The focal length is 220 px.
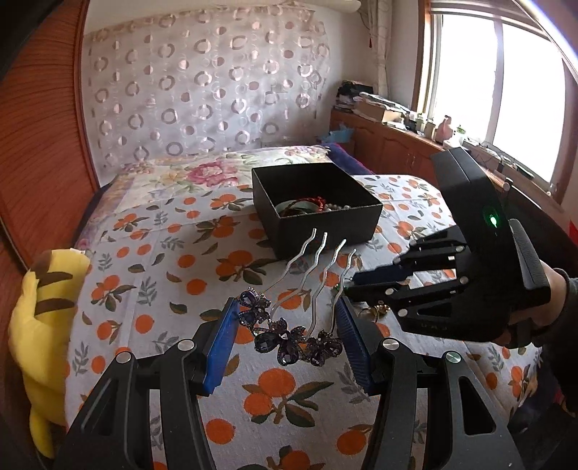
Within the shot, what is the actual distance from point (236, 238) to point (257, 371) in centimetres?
16.0

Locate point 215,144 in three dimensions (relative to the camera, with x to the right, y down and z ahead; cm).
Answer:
(-69.1, -95.3, 185.7)

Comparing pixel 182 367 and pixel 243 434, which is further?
pixel 243 434

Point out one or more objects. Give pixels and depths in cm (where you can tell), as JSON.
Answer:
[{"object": "black box", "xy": [325, 221], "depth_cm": 22.3}, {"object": "bedspread", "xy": [163, 260], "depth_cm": 23.0}, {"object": "yellow plush toy", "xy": [40, 325]}, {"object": "green indicator light", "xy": [492, 219]}, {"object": "hair comb", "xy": [289, 336], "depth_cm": 10.9}]

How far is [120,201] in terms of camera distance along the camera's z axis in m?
0.73

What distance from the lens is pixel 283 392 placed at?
0.14 meters

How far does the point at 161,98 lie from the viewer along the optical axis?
1361 mm

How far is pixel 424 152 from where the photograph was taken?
121.3 centimetres

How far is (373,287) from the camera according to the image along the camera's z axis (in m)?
0.18

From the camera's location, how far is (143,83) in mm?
1189

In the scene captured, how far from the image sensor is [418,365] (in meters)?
0.06

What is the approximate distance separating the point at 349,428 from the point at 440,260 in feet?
0.52

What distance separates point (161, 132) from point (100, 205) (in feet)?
4.10

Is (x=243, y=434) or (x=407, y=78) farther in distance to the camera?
(x=407, y=78)

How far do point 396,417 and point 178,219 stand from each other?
32.2cm

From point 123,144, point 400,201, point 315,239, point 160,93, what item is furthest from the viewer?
point 123,144

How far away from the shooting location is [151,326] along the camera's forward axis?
16.7cm

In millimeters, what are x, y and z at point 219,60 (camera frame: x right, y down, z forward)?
(-593, -1591, 1340)
